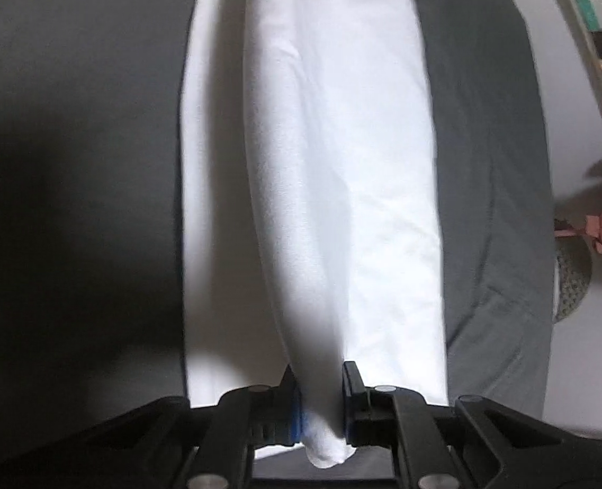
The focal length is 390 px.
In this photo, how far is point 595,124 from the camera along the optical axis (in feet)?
3.680

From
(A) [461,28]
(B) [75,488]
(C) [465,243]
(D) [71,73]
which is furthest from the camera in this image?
(A) [461,28]

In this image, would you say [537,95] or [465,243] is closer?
[465,243]

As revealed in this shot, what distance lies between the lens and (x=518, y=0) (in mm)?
773

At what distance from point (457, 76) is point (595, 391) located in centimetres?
187.0

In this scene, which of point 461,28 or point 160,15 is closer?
point 160,15

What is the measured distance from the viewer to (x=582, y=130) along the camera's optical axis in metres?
1.185

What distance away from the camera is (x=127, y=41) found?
153 millimetres

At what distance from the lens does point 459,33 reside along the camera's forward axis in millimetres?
430

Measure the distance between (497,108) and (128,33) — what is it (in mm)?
477

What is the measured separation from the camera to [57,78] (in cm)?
13.4

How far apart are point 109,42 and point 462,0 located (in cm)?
52.7

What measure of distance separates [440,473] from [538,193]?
0.610 m

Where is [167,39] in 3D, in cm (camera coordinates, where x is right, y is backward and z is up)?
(-6.6, -16.7, 10.1)

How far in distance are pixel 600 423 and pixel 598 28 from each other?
175.4 cm

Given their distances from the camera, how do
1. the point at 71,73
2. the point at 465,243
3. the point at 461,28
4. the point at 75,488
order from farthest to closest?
the point at 461,28 → the point at 465,243 → the point at 71,73 → the point at 75,488

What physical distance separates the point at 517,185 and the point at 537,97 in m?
0.355

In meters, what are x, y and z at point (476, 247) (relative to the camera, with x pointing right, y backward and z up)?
(0.171, -0.359, -0.001)

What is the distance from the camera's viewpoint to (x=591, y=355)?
4.962ft

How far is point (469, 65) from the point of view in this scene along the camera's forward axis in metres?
0.429

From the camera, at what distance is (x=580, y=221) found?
1.627 metres

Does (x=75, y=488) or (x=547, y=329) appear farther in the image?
(x=547, y=329)

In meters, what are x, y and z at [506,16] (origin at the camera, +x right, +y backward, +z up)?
(0.403, -0.627, 0.477)
